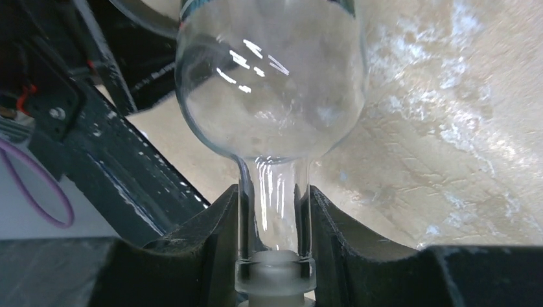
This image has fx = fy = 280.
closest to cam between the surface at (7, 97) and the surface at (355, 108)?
The surface at (355, 108).
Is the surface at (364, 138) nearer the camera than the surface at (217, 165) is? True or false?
True.
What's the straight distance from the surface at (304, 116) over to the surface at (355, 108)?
3.0 centimetres.
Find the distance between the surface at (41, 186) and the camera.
35.7 centimetres.
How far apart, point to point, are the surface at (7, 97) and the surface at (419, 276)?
44.4 centimetres.
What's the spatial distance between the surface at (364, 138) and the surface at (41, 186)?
39.2 centimetres.
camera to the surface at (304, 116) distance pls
12.7 centimetres.
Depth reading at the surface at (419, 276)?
3.7 centimetres.
